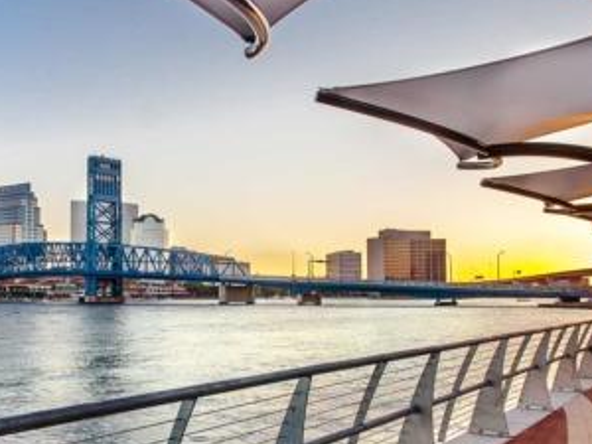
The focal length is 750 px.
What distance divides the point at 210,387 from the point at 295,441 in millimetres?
805

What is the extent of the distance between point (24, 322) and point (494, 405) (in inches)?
2792

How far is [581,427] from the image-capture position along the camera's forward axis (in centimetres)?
942

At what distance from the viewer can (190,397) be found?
375 centimetres

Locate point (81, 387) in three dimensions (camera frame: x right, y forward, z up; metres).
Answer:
(-7.76, 26.11, -6.02)

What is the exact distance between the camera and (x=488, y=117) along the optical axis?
12493 millimetres

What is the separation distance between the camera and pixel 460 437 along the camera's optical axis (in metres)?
8.53

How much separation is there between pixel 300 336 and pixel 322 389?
33442mm

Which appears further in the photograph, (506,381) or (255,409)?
(255,409)

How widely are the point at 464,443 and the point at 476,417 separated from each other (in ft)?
2.21

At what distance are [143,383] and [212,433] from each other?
39.7ft

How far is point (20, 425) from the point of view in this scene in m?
2.57

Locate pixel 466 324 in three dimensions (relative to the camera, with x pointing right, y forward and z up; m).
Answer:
(17.34, 79.56, -10.71)

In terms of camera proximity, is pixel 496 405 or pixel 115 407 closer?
pixel 115 407

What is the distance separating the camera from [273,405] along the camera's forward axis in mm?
20696

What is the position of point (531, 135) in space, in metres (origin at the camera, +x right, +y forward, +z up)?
(3.92, 13.33, 1.44)

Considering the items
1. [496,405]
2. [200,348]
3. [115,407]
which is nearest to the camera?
[115,407]

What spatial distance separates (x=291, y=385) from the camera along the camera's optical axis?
2549cm

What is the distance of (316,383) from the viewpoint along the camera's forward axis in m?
25.6

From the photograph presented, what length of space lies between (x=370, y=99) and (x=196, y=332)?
50401mm

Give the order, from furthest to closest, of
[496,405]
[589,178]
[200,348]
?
1. [200,348]
2. [589,178]
3. [496,405]

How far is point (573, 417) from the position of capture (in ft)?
33.3
